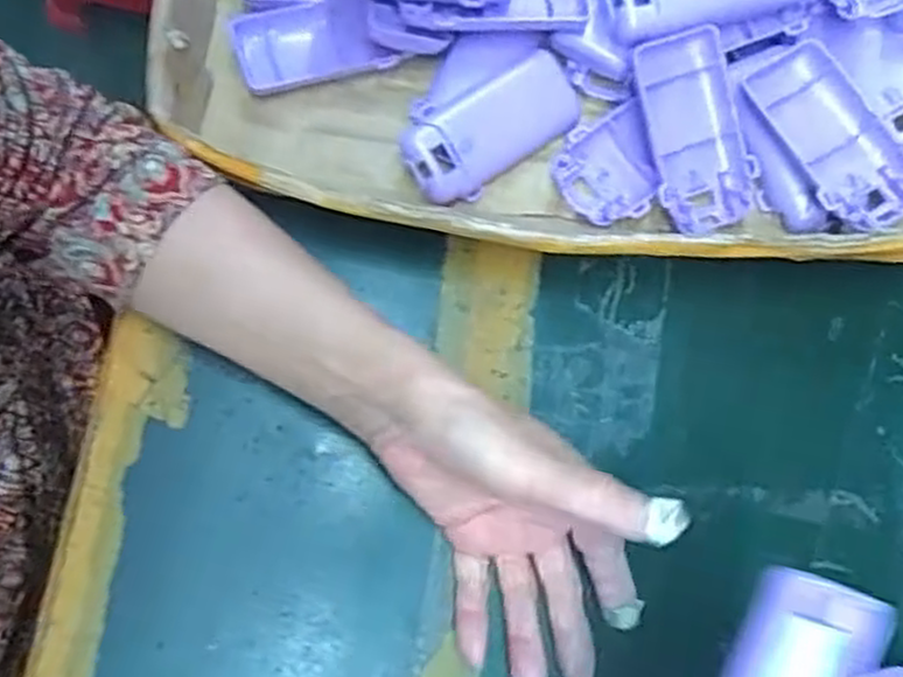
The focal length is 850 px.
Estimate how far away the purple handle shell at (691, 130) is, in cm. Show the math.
Edge pixels: (671, 36), (715, 232)
True span ≈ 9.7 cm
Span in pixels = √((715 - 671)² + (232 - 36)²) = 201 px
Distance from the camera = focal length × true span / span in pixels = 850 × 9.7 / 201 = 41.0 cm
